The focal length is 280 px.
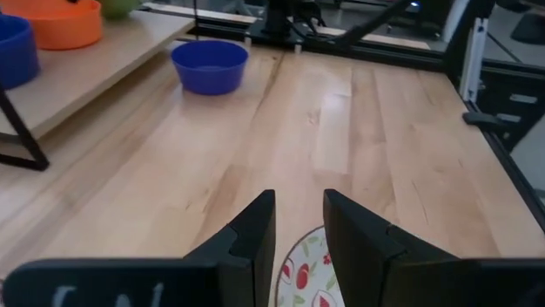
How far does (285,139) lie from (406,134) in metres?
0.178

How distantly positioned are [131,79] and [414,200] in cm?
44.5

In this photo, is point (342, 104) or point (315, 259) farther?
point (342, 104)

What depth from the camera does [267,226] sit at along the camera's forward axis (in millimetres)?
78

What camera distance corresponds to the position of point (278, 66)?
536mm

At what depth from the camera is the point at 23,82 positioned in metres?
0.337

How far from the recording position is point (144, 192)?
287 mm

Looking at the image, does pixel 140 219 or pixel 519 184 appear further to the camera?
pixel 519 184

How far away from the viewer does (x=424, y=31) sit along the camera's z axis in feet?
10.548

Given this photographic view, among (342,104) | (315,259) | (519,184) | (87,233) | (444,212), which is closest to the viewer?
(315,259)

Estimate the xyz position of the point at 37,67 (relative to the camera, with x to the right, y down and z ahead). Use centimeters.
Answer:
(-29.4, -10.7, 35.3)

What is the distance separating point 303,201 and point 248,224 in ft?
0.737

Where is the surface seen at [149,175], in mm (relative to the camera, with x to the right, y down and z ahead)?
(-133, 24, 304)

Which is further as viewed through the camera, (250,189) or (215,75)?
(215,75)

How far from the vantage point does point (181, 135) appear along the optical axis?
36.0 cm

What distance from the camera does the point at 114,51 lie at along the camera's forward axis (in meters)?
0.425

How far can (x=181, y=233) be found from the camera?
255 millimetres

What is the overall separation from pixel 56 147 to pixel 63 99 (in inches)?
2.21

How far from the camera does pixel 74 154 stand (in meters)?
0.319

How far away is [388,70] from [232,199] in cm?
44.8

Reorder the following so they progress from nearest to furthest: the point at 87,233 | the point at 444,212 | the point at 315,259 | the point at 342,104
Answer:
the point at 315,259 → the point at 87,233 → the point at 444,212 → the point at 342,104

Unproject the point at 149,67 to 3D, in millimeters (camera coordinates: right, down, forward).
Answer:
(-214, -149, 491)

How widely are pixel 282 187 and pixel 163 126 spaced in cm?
18.3
